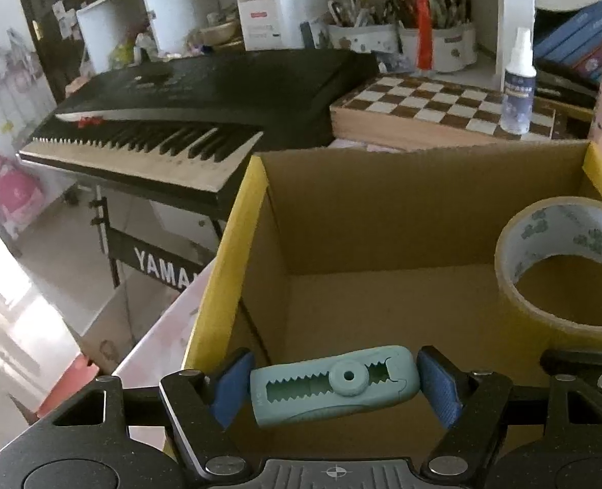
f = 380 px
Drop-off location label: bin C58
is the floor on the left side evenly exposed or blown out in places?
blown out in places
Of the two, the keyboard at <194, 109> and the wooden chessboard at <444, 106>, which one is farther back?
the keyboard
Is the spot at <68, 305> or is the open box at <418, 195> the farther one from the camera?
the spot at <68, 305>
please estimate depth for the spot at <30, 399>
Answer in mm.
1161 mm
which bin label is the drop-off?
C58
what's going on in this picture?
A gripper holds a small green plastic object with a toothed slot over an open cardboard box, with a roll of tape, an electronic keyboard and a checkered board nearby.
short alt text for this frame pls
Gripper holding a green tool over a cardboard box
